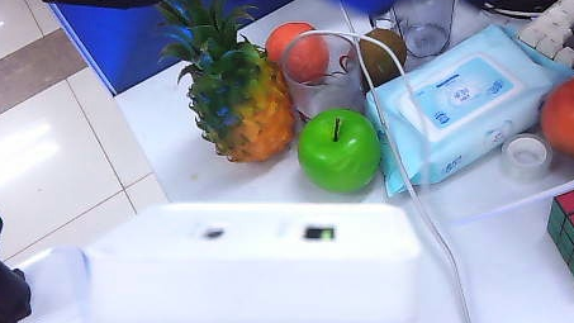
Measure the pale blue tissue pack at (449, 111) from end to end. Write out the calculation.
Physical span ≈ 16.4 cm
Opposite edges: (395, 141), (538, 63)
Span in pixels = √((538 - 395)² + (141 - 63)²) = 163 px
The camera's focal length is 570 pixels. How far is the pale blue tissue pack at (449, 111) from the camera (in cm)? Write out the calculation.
Depth = focal length · physical span / span in pixels = 570 · 16.4 / 163 = 57.3 cm
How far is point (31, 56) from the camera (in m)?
2.074
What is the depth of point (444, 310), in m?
0.490
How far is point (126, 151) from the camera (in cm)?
170.3
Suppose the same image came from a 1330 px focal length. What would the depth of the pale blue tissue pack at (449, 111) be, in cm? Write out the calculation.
Depth = focal length · physical span / span in pixels = 1330 · 16.4 / 163 = 133.8 cm
